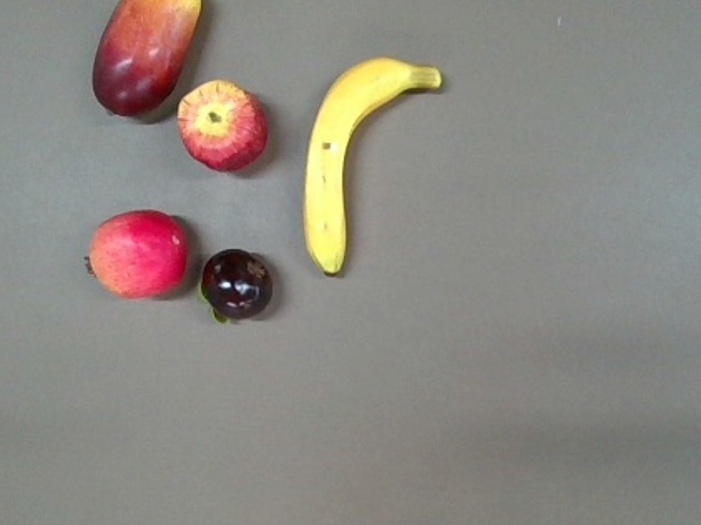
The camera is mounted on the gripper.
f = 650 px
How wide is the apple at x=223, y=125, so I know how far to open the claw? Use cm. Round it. ~7 cm
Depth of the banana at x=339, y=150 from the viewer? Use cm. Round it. ~53 cm
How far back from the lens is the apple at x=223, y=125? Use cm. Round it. ~51 cm
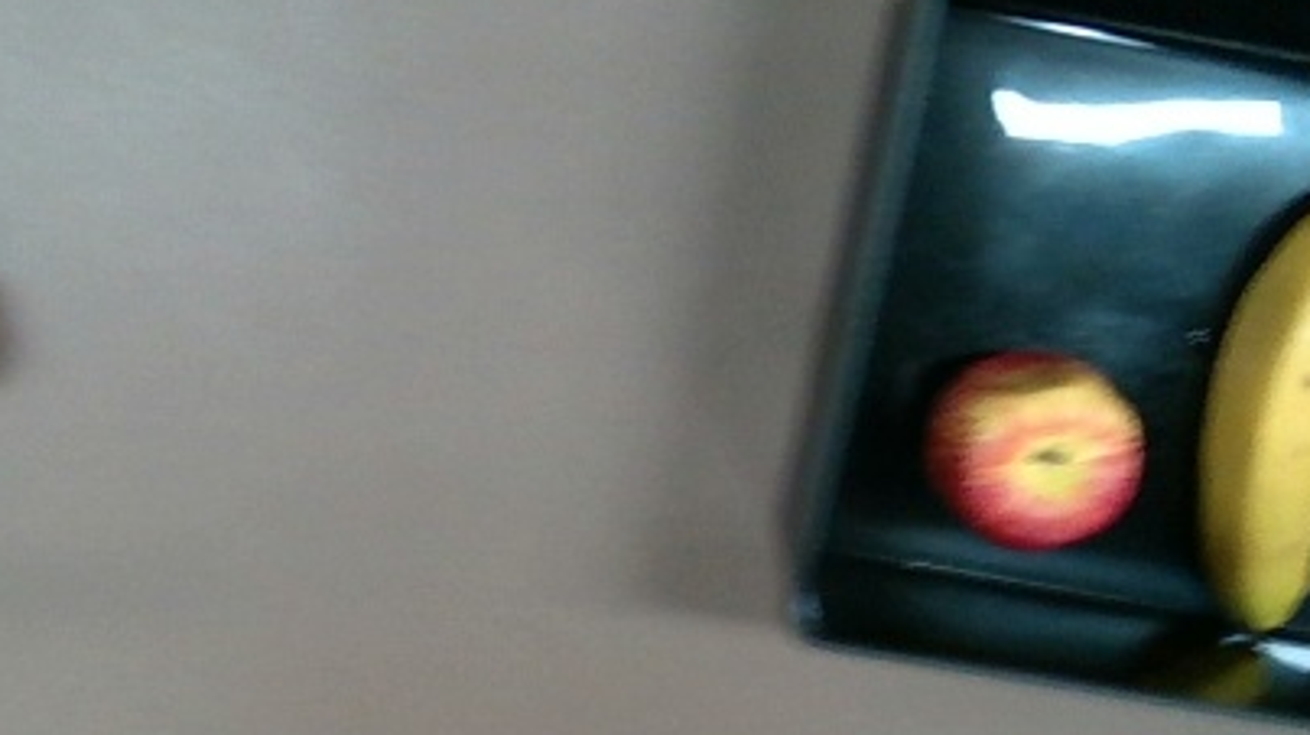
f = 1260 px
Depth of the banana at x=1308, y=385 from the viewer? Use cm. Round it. ~46 cm
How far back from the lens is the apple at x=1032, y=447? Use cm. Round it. ~45 cm
